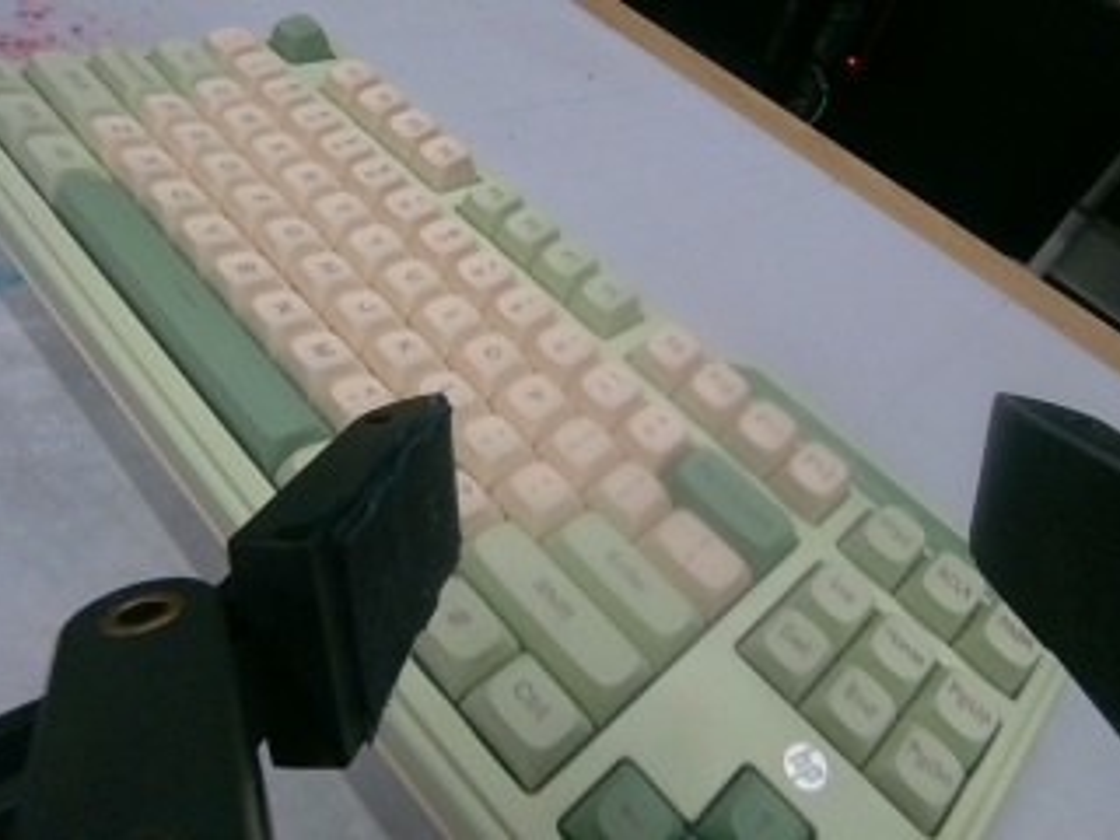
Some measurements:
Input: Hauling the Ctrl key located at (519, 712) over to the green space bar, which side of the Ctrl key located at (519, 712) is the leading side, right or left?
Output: left
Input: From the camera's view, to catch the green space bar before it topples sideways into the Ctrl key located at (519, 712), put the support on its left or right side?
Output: right
